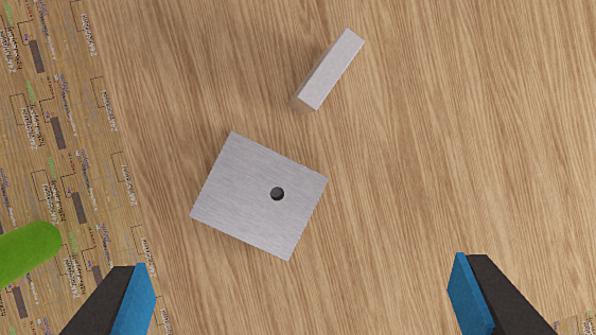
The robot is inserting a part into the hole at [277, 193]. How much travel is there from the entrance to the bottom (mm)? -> 23 mm
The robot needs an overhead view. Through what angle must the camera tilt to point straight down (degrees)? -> 8°
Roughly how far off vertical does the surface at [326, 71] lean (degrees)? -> 90°
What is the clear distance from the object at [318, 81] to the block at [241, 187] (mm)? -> 39 mm
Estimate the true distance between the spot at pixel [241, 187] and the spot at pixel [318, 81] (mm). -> 112 mm
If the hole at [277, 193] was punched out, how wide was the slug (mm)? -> 12 mm
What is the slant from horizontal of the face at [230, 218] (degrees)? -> 0°
